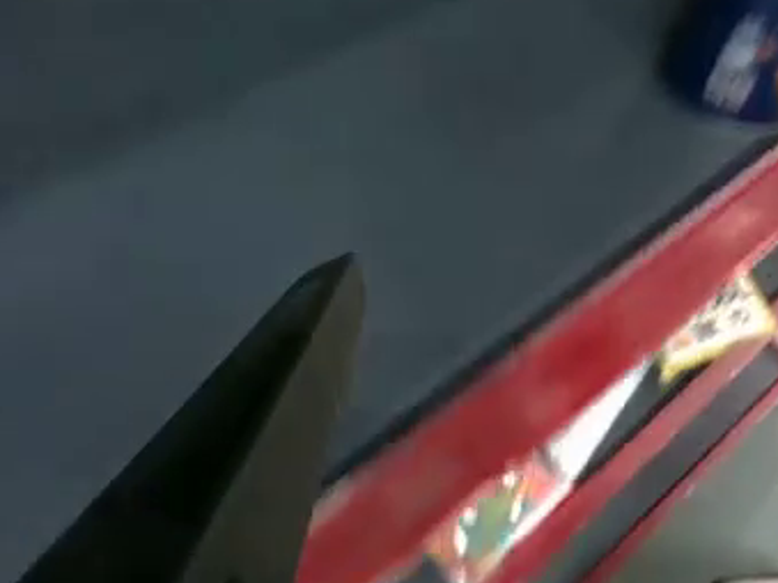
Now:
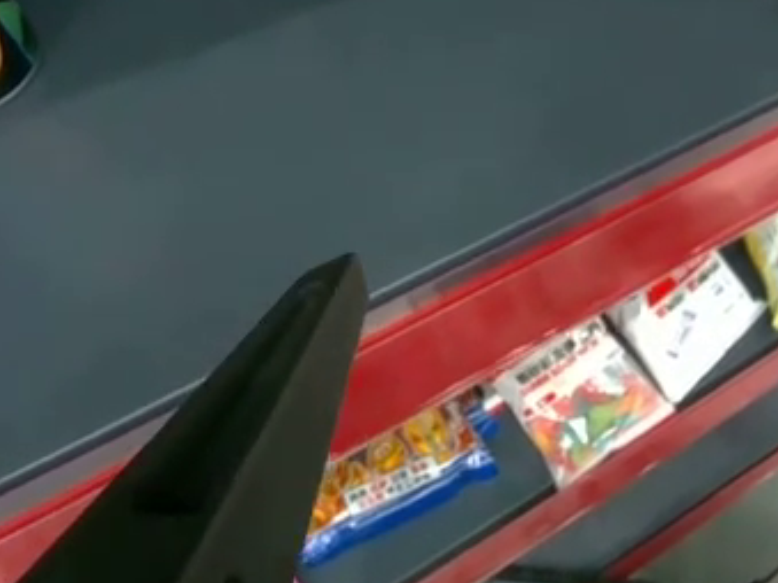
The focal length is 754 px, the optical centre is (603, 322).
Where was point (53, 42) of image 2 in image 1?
out of view
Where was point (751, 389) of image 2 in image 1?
[649, 449]
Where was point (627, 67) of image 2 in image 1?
[477, 212]
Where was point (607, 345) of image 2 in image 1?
hidden
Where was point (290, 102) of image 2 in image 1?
[58, 313]
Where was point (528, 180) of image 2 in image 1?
[377, 375]
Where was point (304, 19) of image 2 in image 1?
[68, 196]
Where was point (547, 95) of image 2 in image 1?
[387, 260]
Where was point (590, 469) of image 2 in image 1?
[494, 570]
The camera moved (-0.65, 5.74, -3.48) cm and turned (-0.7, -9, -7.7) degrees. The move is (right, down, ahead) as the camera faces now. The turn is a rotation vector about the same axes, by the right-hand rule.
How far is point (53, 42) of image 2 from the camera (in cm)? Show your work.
Same point in image 1: out of view, so can't triangulate
Estimated depth ≈ 28.7 cm
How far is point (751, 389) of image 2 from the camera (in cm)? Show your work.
Same point in image 1: (649, 449)
Lens distortion: small
With the camera's turn undone = (649, 449) rotated by (0.7, 9, 7.7) degrees = (752, 455)
Shift in y = 455 − 389 = 66 px
Pixels from centre = 455 − 322 = 133 px
Depth = (focal length × move down − pixels from centre × move ahead) / shift = (754 × 5.74 − 133 × (-3.48)) / 66 = (4327.96 − (-462.84)) / 66 = 4790.8 / 66 = 72.6 cm
